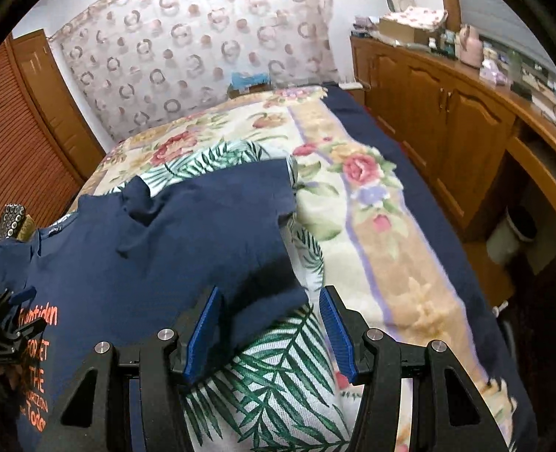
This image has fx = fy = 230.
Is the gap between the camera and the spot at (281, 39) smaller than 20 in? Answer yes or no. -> No
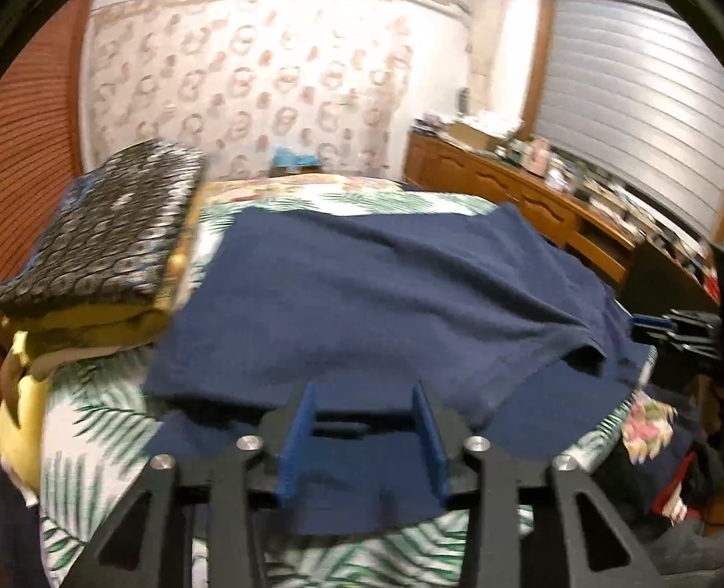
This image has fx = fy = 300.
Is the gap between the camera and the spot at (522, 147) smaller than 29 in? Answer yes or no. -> No
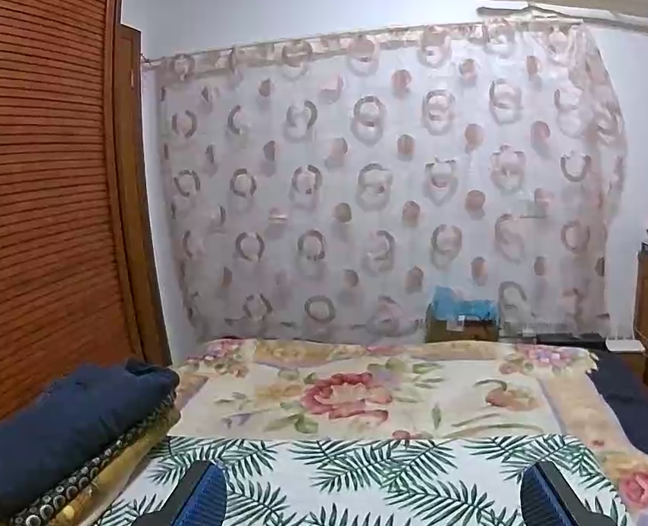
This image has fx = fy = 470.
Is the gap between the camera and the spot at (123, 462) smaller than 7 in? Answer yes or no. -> No
